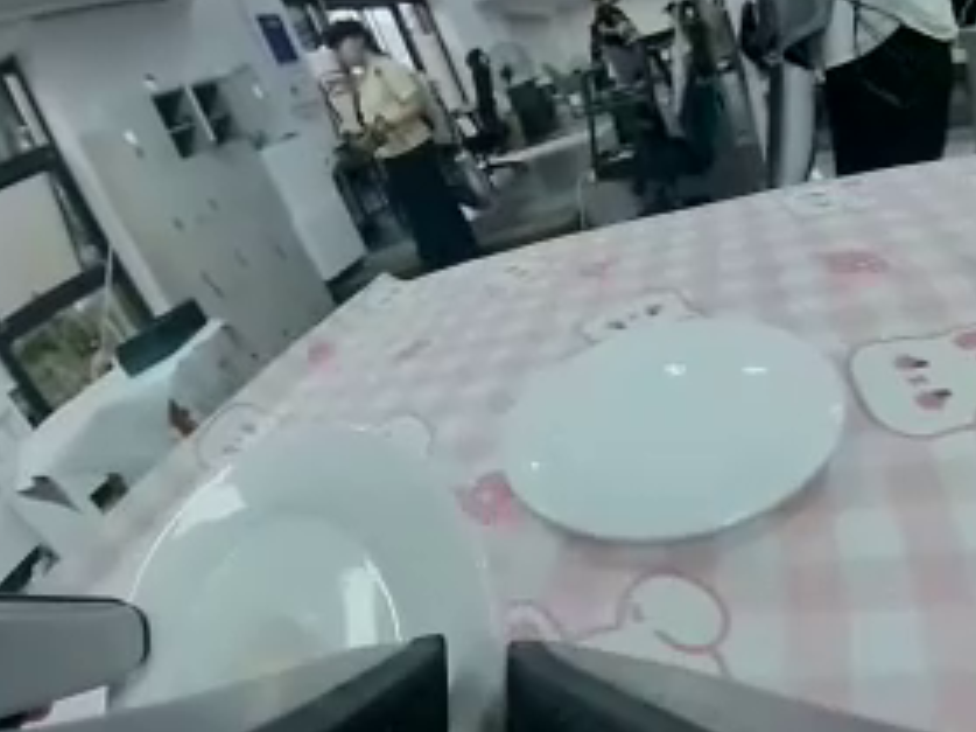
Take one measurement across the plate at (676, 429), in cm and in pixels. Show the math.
Actual size: about 15.6 cm
Edges: (507, 459), (845, 403)
Size in pixels = sqrt((845 - 507)^2 + (459 - 403)^2) = 343 px
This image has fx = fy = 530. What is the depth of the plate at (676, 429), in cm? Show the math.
Depth = focal length * actual size / size in pixels = 530 * 15.6 / 343 = 24.1 cm
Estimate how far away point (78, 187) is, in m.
2.758
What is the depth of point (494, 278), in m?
0.526
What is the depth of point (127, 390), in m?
1.087
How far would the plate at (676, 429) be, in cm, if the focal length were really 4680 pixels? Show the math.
Depth = focal length * actual size / size in pixels = 4680 * 15.6 / 343 = 212.9 cm
